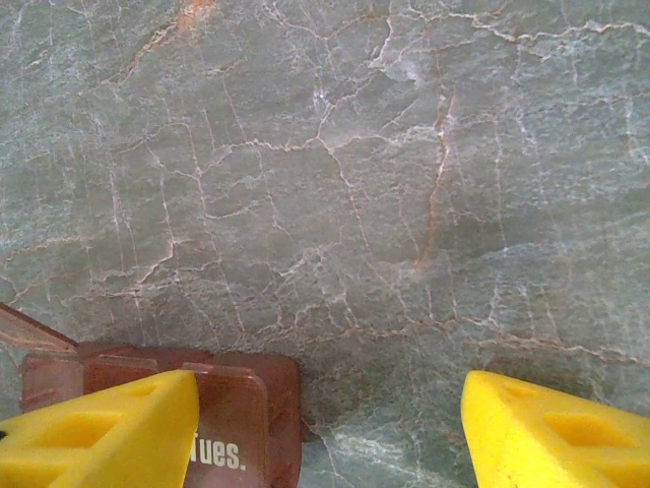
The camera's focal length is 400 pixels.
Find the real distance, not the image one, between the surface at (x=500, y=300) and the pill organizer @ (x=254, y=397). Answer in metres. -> Looks like 0.062 m.
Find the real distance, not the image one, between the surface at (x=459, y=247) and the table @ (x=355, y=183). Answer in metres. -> Looks like 0.031 m.
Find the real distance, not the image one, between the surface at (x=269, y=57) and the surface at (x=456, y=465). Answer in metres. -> Looks like 0.119 m.
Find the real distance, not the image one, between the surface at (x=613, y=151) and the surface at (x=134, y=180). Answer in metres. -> Looks like 0.134 m.
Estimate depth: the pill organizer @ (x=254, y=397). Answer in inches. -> Approximately 3.7 in.
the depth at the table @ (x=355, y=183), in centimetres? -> I'd estimate 10.5 cm.
